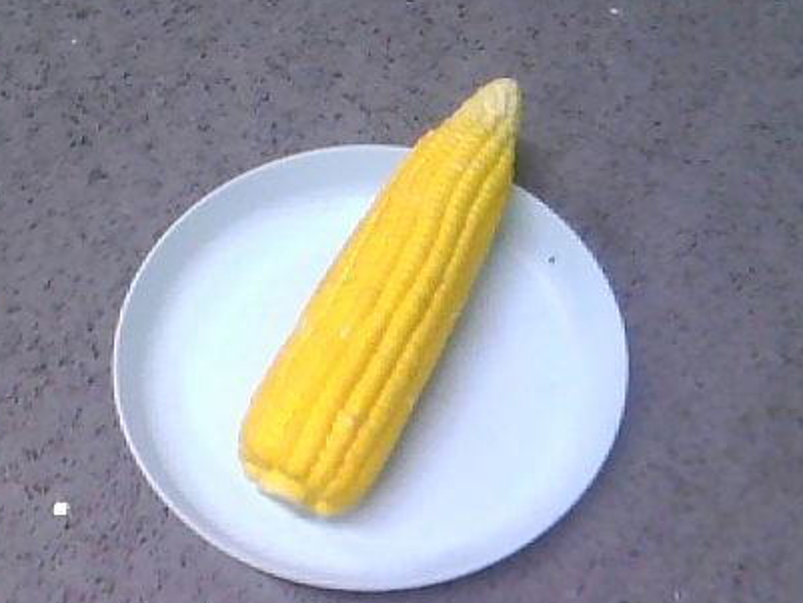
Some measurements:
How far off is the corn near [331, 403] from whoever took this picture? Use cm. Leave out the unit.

31.8

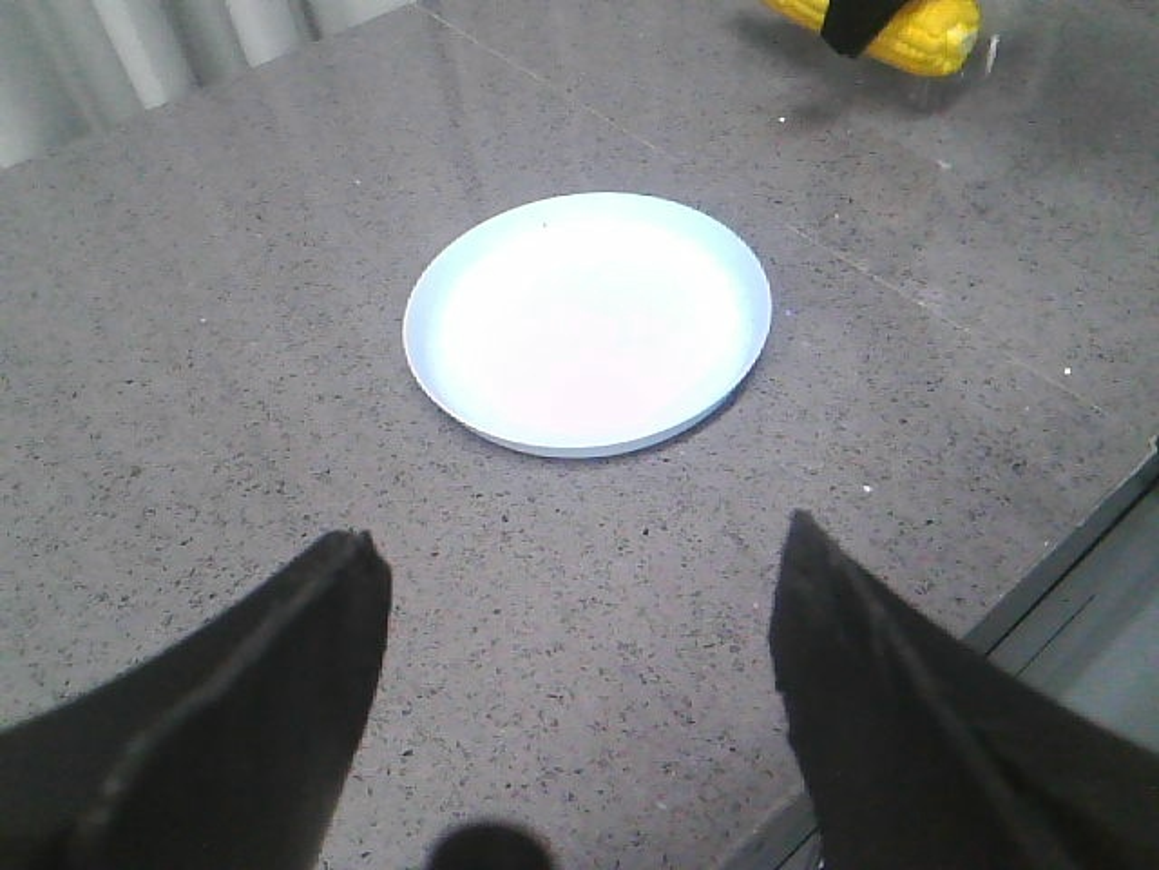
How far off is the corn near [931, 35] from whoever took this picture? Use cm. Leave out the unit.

50.6

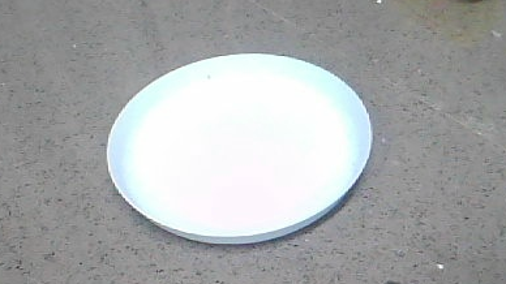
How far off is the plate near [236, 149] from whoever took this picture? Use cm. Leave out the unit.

45.8

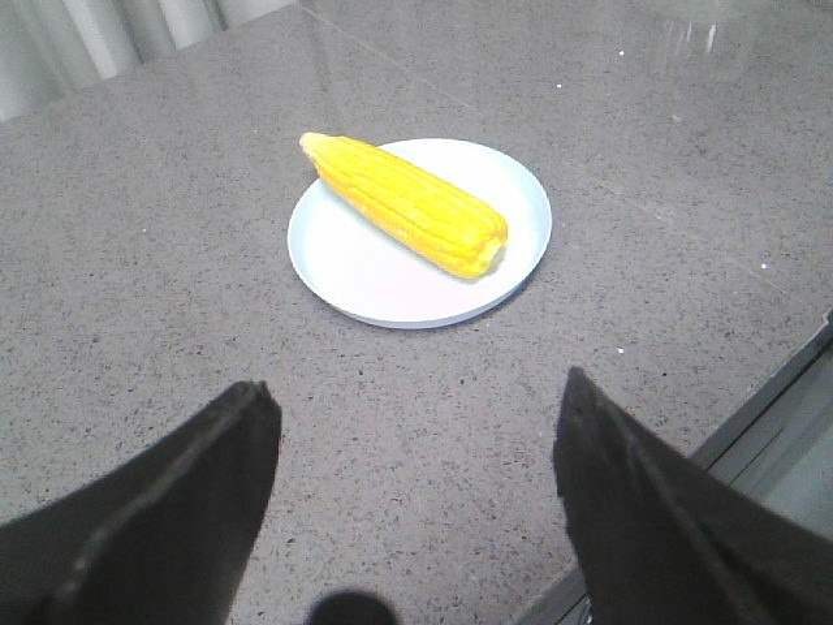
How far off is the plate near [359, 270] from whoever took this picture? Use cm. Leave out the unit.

43.9

